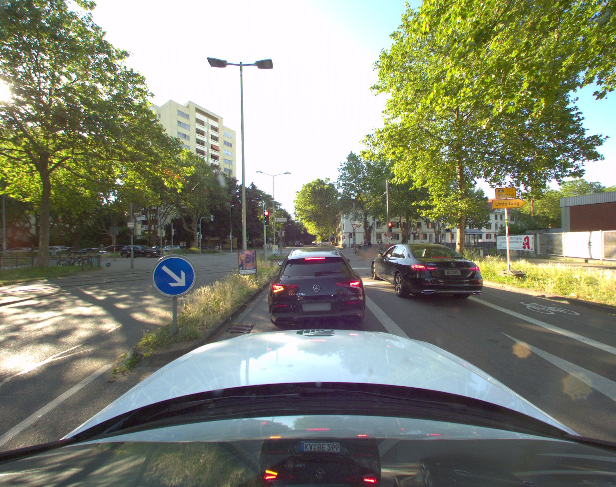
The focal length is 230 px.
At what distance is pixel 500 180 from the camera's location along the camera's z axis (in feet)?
57.8

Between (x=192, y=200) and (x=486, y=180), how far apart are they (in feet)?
122

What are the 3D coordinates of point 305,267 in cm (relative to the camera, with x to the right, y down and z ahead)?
(-13, 43, 403)

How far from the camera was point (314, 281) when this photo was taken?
3.69 m

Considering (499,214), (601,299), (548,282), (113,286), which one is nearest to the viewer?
(601,299)

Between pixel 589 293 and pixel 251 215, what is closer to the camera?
pixel 589 293

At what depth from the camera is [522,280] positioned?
796cm

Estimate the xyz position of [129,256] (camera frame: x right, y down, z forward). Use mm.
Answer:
(-21118, 1629, 26571)

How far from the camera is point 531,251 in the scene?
18.0 meters

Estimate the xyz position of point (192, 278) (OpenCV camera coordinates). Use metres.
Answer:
(-1.93, 0.57, 3.71)

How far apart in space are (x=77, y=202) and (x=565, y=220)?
41395mm

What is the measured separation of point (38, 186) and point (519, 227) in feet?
138

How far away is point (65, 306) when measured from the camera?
6.29m

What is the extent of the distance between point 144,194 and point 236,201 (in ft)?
143

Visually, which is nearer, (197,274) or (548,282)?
(197,274)

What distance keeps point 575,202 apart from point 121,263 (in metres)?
39.5

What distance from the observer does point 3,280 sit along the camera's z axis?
37.1 ft

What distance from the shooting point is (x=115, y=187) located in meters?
15.3

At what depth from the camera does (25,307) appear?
6.33 m

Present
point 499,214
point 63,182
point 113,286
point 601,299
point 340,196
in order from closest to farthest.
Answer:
point 601,299 → point 113,286 → point 63,182 → point 340,196 → point 499,214

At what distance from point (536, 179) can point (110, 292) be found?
22.3 meters

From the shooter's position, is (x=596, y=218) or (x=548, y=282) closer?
(x=548, y=282)

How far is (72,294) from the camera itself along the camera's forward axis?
805 centimetres
